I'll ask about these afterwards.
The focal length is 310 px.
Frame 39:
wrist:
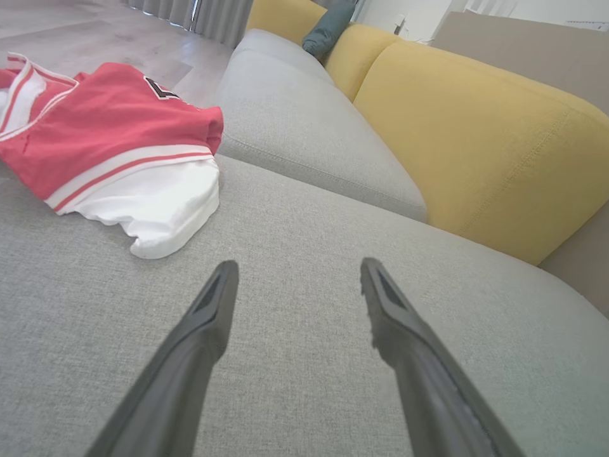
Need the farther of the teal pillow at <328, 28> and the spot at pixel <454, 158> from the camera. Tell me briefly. The teal pillow at <328, 28>, by depth.
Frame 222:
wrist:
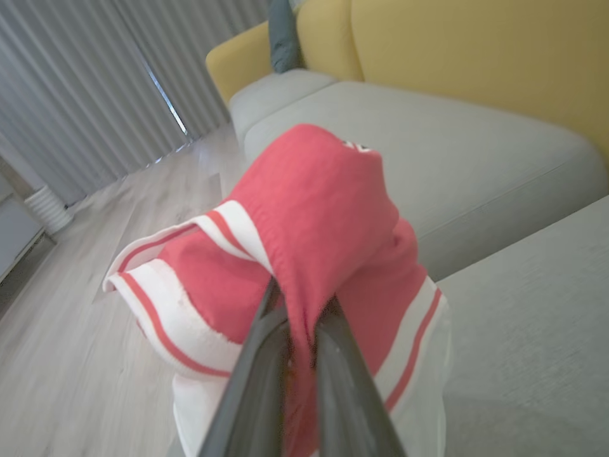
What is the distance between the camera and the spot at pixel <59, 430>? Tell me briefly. Roughly 35.5 inches from the viewpoint.
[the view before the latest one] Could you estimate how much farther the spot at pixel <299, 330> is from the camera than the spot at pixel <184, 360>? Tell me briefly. Roughly 6.8 inches.
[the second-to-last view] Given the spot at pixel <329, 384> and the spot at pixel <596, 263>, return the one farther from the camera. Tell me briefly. I'd go with the spot at pixel <596, 263>.
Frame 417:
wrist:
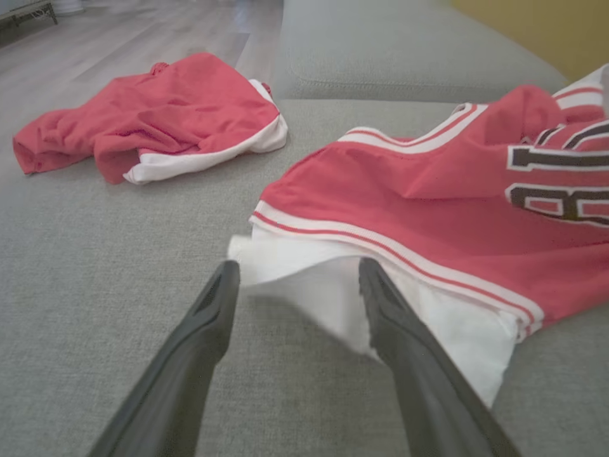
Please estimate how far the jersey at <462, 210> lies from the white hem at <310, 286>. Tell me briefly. 3.6 inches or so.
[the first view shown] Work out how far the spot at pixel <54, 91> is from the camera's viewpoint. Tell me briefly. It's roughly 10.2 inches from the lens.
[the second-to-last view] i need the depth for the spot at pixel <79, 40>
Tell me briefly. Approximately 108.1 inches.
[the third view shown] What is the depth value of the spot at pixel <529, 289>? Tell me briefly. 6.1 inches, roughly.
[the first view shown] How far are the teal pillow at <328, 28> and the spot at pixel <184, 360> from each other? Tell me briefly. Straight line: 101.0 inches.
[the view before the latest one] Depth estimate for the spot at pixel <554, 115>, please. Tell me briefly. 24.0 inches from the camera.
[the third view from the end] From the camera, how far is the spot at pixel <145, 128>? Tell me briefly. About 10.4 inches.
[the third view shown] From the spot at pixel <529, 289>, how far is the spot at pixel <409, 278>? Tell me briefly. I'd say 2.3 inches.
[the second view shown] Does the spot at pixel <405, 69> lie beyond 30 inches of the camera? Yes
